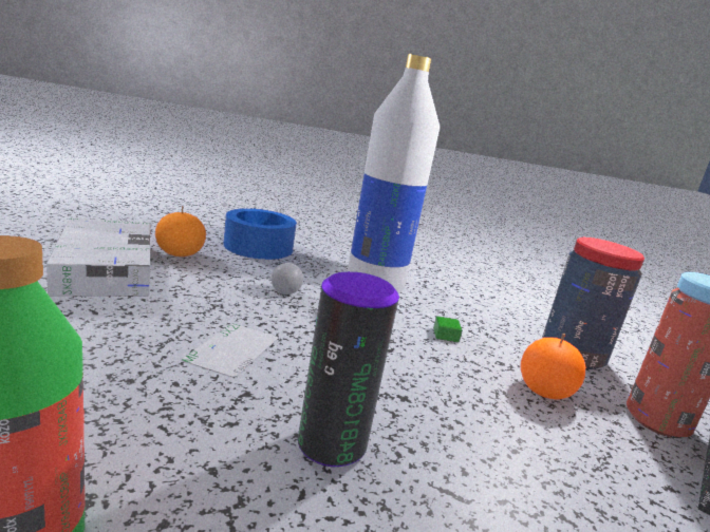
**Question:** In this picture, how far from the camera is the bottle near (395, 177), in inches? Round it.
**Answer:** Depth: 24 inches.

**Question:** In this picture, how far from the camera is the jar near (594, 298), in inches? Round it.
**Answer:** Depth: 21 inches.

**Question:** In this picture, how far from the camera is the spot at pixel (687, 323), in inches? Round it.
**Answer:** Depth: 16 inches.

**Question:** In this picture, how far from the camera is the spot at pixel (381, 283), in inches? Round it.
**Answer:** Depth: 13 inches.

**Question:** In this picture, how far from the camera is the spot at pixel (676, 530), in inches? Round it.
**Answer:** Depth: 13 inches.

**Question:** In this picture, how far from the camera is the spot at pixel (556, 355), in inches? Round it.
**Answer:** Depth: 18 inches.

